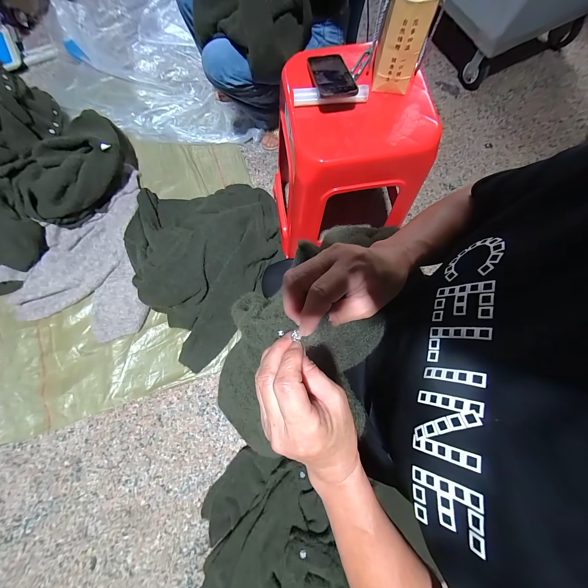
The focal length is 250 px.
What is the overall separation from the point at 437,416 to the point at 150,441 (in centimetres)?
97.4

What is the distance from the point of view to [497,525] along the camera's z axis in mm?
143

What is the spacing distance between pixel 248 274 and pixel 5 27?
1.73 meters

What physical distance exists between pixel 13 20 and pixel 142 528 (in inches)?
89.68

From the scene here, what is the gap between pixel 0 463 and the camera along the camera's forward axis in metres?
0.83

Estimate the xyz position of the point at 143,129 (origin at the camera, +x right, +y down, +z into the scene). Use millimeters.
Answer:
(-669, -730, 1106)

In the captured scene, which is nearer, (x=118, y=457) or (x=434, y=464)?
(x=434, y=464)

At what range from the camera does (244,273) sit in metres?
0.83

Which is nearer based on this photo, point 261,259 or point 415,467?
point 415,467

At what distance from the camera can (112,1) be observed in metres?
1.24

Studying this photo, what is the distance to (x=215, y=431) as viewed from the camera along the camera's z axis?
0.85 meters

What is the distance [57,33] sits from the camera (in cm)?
116.5

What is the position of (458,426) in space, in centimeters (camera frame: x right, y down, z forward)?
(11.6, 9.4, 17.6)

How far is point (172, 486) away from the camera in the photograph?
816 mm

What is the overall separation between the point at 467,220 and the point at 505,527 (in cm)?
24.9

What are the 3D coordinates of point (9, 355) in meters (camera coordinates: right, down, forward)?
(-1.026, 0.222, 0.900)

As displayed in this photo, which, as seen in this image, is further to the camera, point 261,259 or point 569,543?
point 261,259

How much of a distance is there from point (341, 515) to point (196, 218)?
95.3 cm

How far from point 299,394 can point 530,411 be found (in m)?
0.14

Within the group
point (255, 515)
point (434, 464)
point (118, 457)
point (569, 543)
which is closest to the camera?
point (569, 543)

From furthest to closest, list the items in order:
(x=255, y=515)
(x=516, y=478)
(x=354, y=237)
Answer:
(x=255, y=515) → (x=354, y=237) → (x=516, y=478)

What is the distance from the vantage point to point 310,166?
520mm

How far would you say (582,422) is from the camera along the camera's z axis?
0.435 ft
